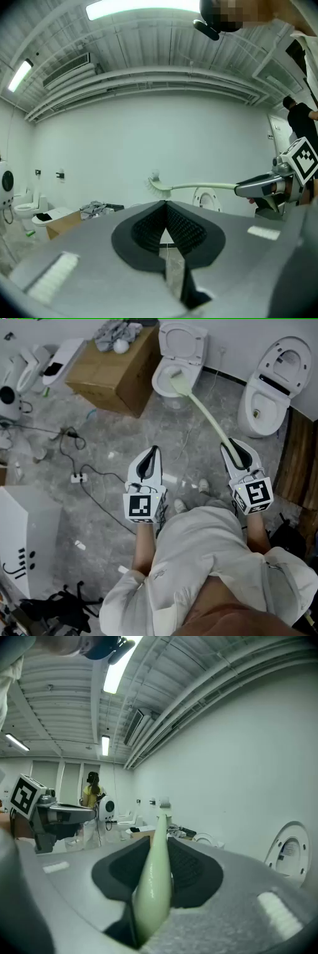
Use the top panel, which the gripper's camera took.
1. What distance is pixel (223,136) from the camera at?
approx. 49.5 in
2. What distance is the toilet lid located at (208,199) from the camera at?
approx. 42.1 in
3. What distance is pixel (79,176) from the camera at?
approx. 50.6 in
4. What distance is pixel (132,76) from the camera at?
approx. 44.0 in
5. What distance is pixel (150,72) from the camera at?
approx. 43.0 in
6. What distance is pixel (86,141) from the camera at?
approx. 53.5 in
